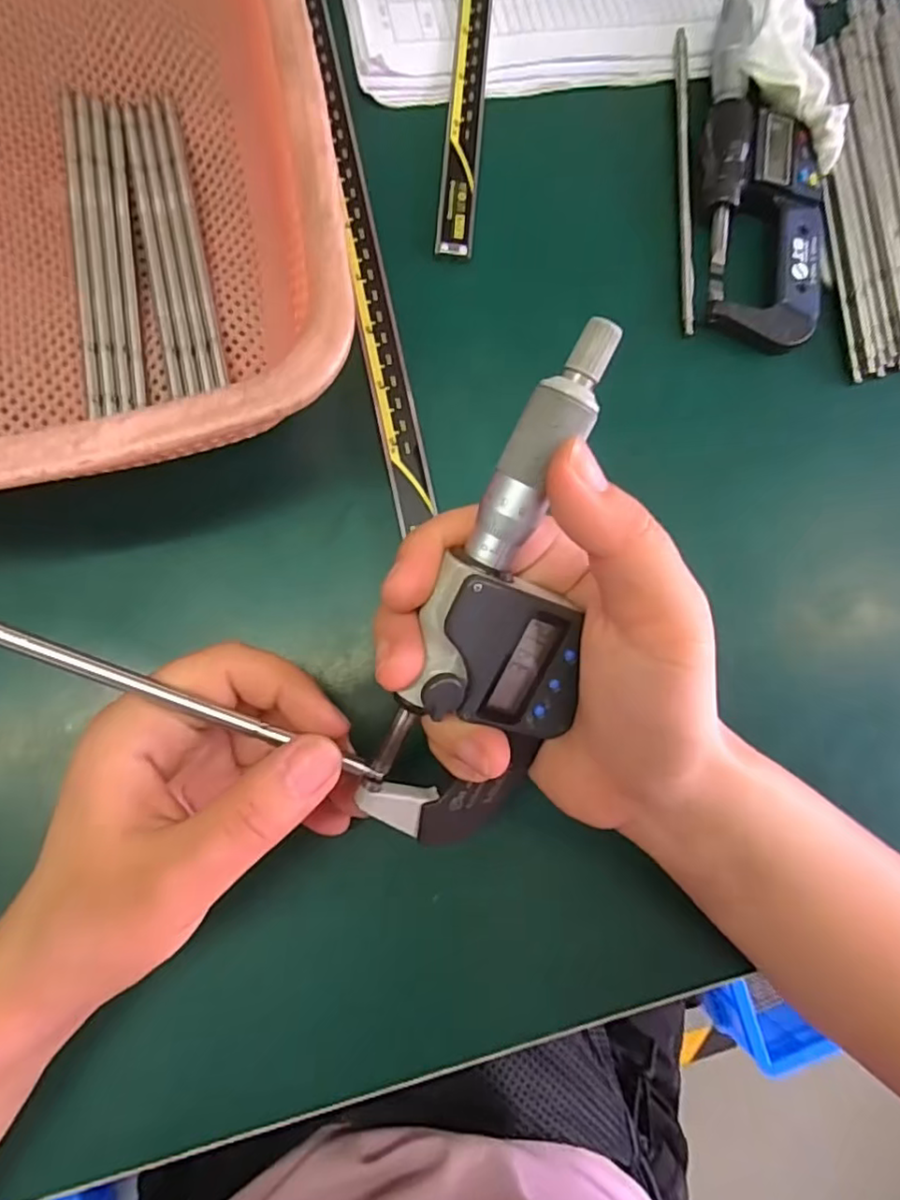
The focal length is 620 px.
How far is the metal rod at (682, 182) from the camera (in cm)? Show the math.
Opposite edges: (680, 29), (688, 336)
Physical size: about 14.5 cm
Size in the image = sqrt((688 - 680)^2 + (336 - 29)^2) = 307 px
Distance = focal length * physical size / size in the image = 620 * 14.5 / 307 = 29.3 cm
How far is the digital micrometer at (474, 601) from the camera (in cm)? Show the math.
Opposite edges: (611, 319), (427, 843)
Physical size: about 15.8 cm
Size in the image = sqrt((611 - 427)^2 + (843 - 319)^2) = 555 px
Distance = focal length * physical size / size in the image = 620 * 15.8 / 555 = 17.7 cm
